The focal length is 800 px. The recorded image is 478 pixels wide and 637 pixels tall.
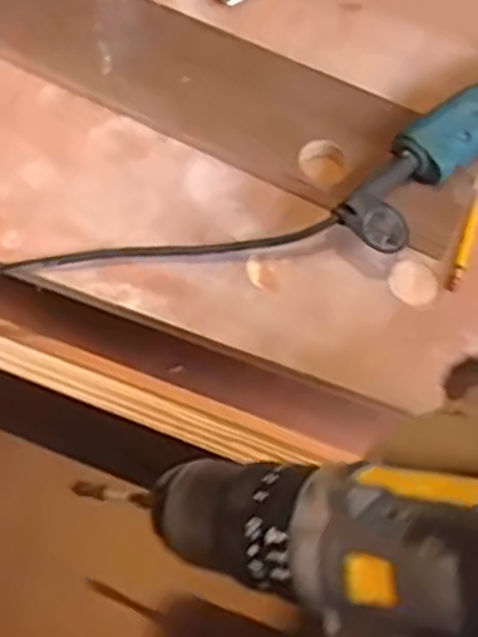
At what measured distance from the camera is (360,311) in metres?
0.55

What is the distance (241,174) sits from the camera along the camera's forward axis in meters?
0.59

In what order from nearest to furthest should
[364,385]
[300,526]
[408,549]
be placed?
[408,549], [300,526], [364,385]

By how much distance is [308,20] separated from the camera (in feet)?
2.19

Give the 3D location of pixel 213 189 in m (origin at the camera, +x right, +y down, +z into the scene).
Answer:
(-0.018, -0.094, 0.584)

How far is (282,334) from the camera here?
541mm

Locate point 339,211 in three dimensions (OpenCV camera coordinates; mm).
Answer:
(67, -72, 536)

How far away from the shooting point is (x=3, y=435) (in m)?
0.60

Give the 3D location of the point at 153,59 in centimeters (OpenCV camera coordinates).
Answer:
(-6.5, -19.8, 59.4)

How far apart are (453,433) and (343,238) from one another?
27.5 centimetres

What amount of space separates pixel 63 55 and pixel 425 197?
0.964 feet

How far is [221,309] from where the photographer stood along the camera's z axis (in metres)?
0.55

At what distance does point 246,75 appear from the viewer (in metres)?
0.59

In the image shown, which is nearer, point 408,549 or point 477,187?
point 408,549

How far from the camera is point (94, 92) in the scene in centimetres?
60.0

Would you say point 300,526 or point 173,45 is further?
point 173,45

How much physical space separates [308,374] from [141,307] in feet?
0.39

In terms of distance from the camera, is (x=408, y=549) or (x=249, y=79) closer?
(x=408, y=549)

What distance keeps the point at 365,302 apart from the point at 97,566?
0.26 m

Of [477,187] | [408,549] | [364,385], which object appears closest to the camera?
[408,549]

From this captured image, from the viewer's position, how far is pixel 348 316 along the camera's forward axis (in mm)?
548

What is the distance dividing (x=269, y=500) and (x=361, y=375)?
0.770ft

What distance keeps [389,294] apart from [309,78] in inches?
6.98
